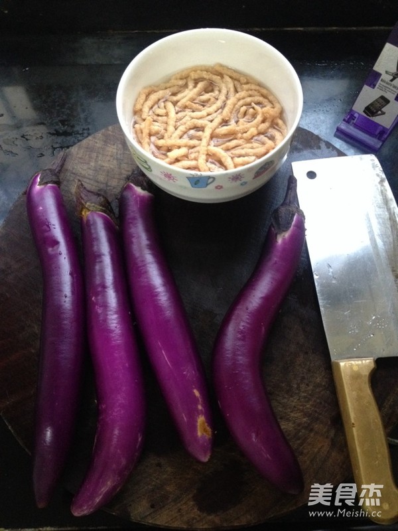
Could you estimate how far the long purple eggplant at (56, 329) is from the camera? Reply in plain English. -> The distance between the camera and the long purple eggplant at (56, 329) comes out to 52.7 centimetres.
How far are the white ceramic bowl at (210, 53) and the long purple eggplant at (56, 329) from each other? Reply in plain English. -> The distance from the white ceramic bowl at (210, 53) to the long purple eggplant at (56, 329) is 27.6 centimetres.
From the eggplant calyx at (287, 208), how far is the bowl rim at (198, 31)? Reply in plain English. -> The estimated distance from the bowl rim at (198, 31) to the eggplant calyx at (287, 208) is 17.2 centimetres.
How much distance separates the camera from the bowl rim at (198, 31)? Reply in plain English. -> The camera sees the bowl rim at (198, 31) at a depth of 56.9 centimetres.
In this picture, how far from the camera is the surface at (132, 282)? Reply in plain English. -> From the viewpoint of this photo, the surface at (132, 282) is 54.8 centimetres away.
